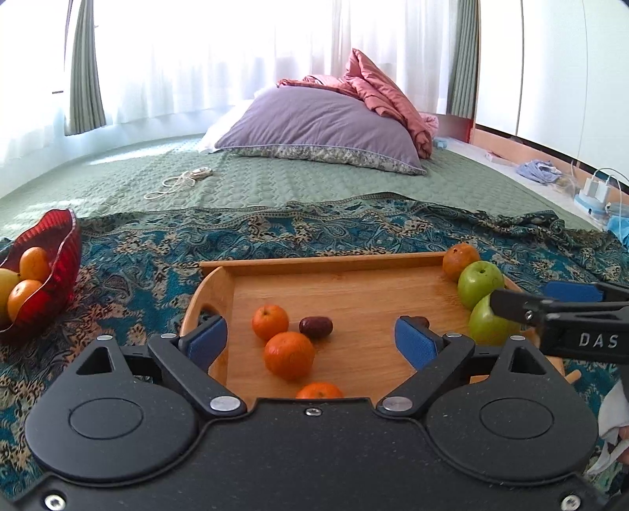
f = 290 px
1. Taking the tray at [212, 293] as the reference, how far behind it is the spot at pixel [76, 143] in depth?
Roughly 951 mm farther from the camera.
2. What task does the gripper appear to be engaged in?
It appears to be picking up or arranging fruit.
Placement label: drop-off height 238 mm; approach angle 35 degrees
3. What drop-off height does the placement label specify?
The specified drop-off height is 238 mm.
4. Distance of the spot at pixel [335, 229] from the lens?
I'd estimate 479 mm.
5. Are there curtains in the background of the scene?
Yes, there are.
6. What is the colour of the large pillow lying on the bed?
The large pillow is purple-grey.
